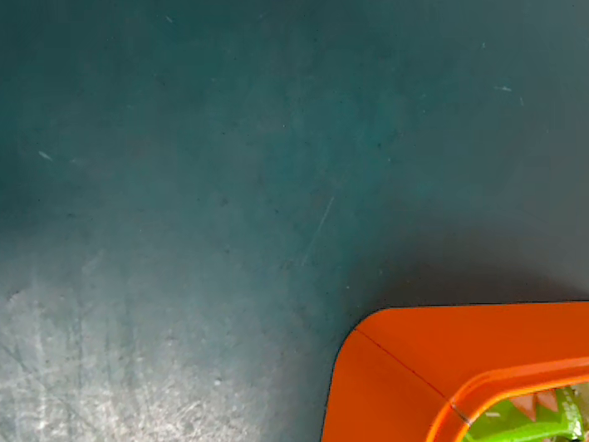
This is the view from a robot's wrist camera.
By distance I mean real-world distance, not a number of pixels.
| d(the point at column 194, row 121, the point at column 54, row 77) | 3.3 cm. |
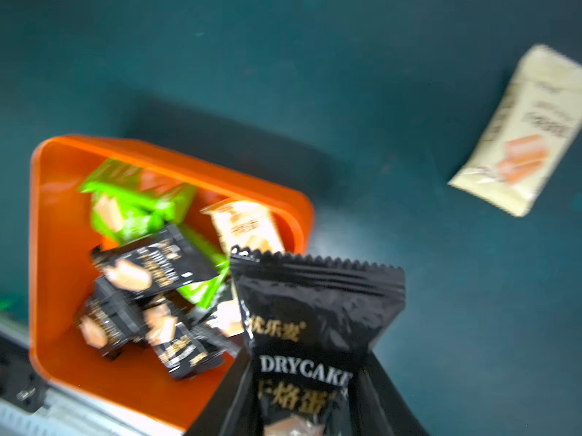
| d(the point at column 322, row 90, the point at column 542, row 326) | 25.3 cm. |
